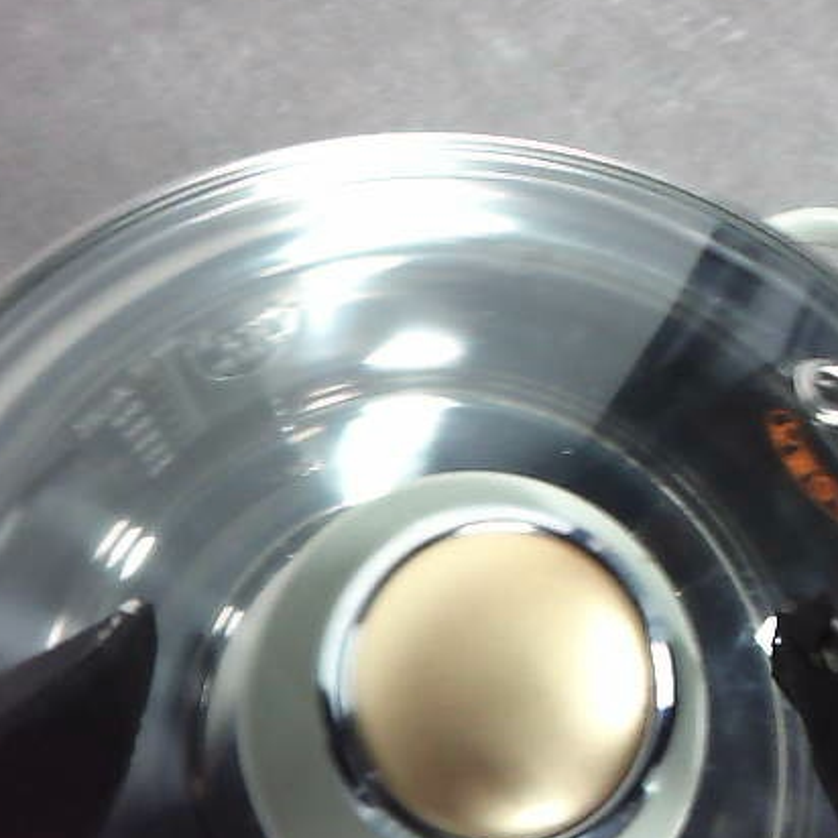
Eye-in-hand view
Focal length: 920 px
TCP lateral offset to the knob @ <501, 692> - 0.4 cm right
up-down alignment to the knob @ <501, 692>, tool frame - 0.1 cm down
